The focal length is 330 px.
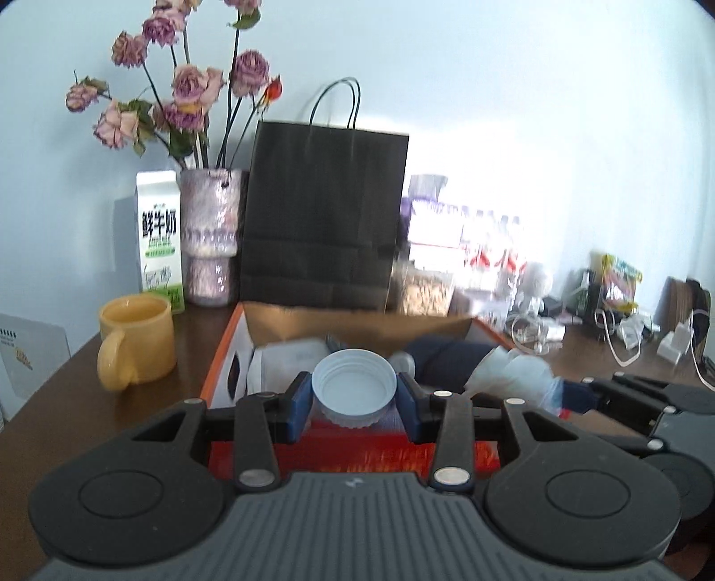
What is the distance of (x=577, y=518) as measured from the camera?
0.039 meters

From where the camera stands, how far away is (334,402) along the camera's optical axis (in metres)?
0.133

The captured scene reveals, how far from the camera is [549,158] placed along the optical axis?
63.5 cm

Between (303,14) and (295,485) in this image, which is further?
(303,14)

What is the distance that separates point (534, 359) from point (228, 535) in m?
0.178

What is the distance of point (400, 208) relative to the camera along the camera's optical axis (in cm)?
52.9

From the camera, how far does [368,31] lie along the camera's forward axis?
0.509 metres

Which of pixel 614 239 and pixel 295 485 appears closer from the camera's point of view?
pixel 295 485

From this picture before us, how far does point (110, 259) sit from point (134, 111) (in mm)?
380

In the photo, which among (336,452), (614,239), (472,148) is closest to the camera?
(336,452)

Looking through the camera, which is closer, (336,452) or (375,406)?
(375,406)

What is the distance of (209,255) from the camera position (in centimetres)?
51.8

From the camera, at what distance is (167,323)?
13.47 inches

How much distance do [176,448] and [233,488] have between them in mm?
20

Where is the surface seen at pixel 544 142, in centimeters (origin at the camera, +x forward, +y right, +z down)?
(62.0, 43.7, -36.1)

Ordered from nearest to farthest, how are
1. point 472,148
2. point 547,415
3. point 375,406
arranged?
point 547,415 → point 375,406 → point 472,148

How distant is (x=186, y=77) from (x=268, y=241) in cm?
29.9

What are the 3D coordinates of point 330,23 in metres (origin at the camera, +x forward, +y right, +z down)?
(0.495, -0.050, -0.548)

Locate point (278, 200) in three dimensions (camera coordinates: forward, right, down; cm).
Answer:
(51.9, -12.5, -15.9)

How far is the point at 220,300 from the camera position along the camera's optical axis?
564mm

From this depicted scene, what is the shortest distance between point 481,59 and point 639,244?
724mm

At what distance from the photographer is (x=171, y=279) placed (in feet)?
1.613

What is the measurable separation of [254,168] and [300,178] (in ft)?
0.255
